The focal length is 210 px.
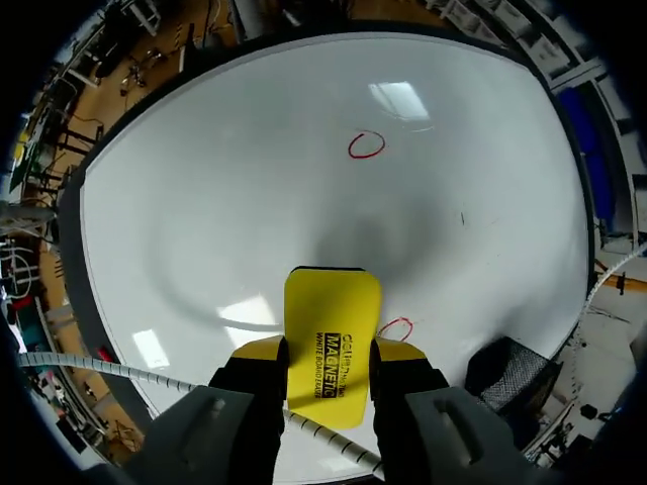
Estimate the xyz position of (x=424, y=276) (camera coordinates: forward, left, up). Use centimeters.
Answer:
(16.8, -8.1, -2.5)

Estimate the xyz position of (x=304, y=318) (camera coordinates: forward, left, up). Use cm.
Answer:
(9.3, 1.1, -3.3)

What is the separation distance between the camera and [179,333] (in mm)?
159

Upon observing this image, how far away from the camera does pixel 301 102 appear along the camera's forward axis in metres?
0.155

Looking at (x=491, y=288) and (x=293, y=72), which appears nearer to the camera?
(x=293, y=72)

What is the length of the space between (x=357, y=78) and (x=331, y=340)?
0.217 metres

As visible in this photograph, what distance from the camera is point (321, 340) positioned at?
3.64 inches

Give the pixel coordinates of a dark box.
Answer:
[511,375]

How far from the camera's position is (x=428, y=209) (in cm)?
16.6

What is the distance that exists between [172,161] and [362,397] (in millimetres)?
241

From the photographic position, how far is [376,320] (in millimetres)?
95

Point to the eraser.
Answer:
[333, 314]

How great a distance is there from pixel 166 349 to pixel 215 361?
65 mm

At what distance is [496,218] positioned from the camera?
0.170 metres

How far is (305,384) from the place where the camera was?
0.303 feet

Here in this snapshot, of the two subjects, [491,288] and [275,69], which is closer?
[275,69]

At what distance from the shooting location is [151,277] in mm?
155

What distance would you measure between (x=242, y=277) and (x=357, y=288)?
10.5cm
